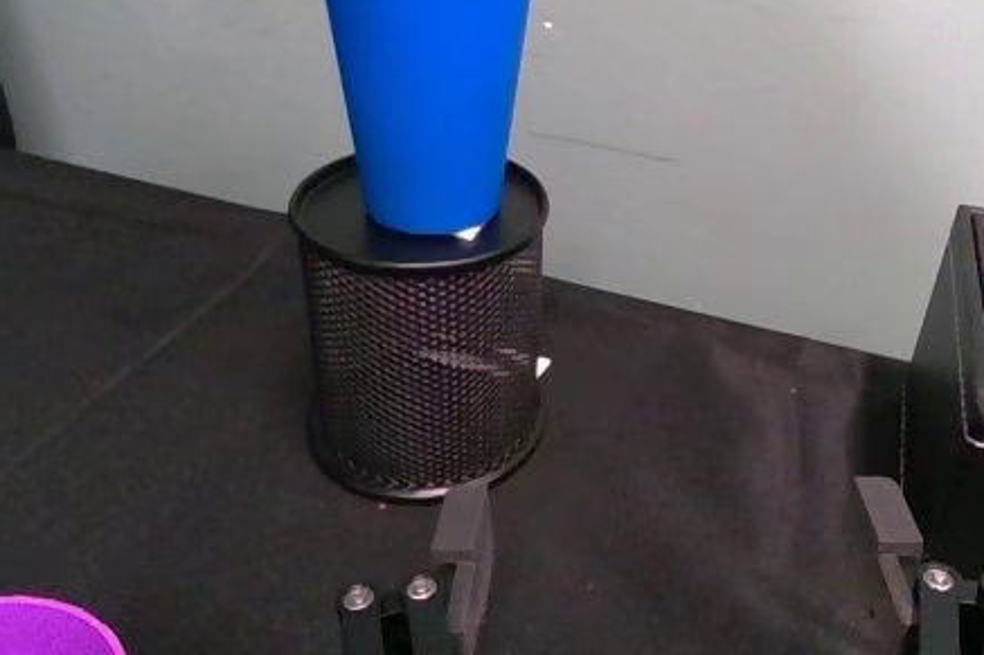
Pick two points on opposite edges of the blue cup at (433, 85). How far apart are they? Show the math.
True size ≈ 5.0 cm
Edge pixels: (343, 85), (516, 85)
Size in pixels = 516 - 343 = 173 px
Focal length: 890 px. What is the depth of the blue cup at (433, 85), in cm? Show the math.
Depth = focal length · true size / size in pixels = 890 · 5.0 / 173 = 25.7 cm
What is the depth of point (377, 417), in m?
0.291
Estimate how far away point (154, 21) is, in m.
0.791
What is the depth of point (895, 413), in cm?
36.5
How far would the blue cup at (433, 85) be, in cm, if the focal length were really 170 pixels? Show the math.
Depth = focal length · true size / size in pixels = 170 · 5.0 / 173 = 4.9 cm
